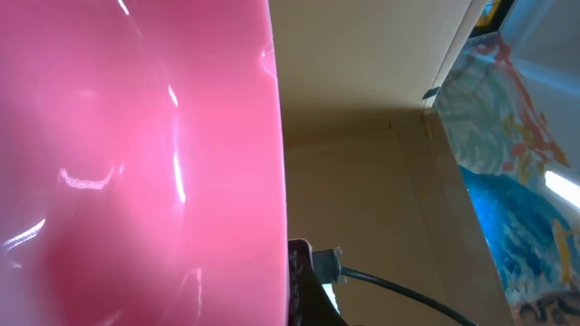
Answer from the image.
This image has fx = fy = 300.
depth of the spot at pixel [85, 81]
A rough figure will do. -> 3 in.
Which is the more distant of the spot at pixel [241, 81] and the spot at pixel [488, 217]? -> The spot at pixel [488, 217].
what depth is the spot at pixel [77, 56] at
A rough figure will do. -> 3 in.
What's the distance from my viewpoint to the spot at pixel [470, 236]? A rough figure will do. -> 30 in.
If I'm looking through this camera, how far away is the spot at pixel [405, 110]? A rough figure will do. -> 33 in.
